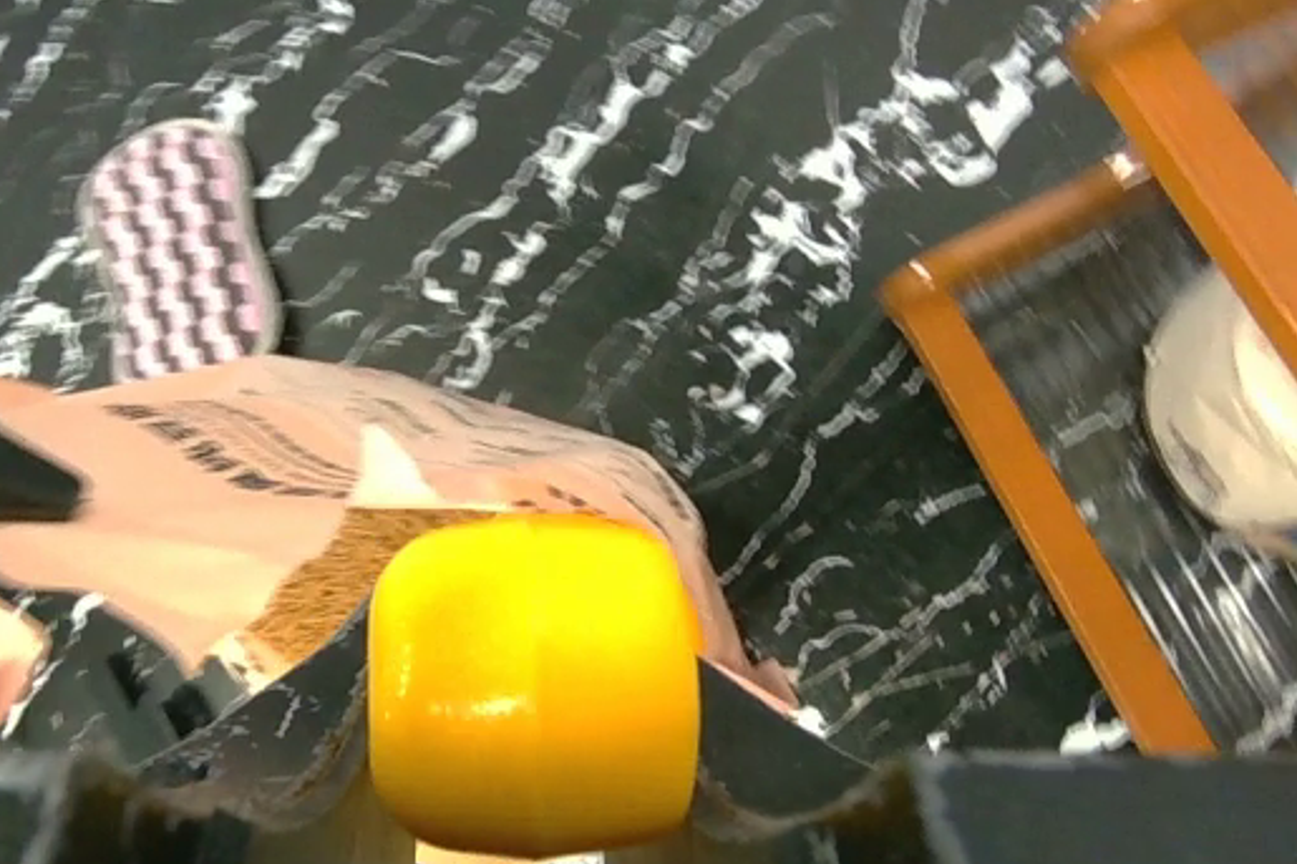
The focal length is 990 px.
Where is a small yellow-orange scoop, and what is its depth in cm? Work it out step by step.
Position in the image: (535, 641)
Opposite edges: (533, 517), (533, 855)
Size in pixels = 855 - 517 = 338 px
Physical size ~ 2.6 cm
Depth = focal length * physical size / size in pixels = 990 * 2.6 / 338 = 7.6 cm
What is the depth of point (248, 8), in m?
0.519
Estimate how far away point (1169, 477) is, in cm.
36.5
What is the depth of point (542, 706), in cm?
7.2
